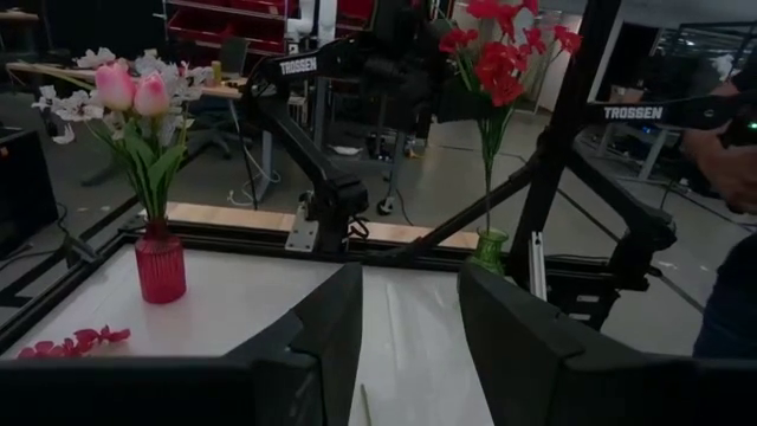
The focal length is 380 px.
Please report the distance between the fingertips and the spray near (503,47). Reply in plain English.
Measured at the fingertips, my distance to the spray near (503,47) is 405 millimeters.
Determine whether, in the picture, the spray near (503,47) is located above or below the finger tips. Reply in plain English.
In the picture, the spray near (503,47) is above the finger tips.
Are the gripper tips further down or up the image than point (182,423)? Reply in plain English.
In the image, the gripper tips appear further up.
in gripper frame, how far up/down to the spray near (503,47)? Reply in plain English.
The gripper's vertical error to the spray near (503,47), expressed in its own frame, is 88 millimeters up.
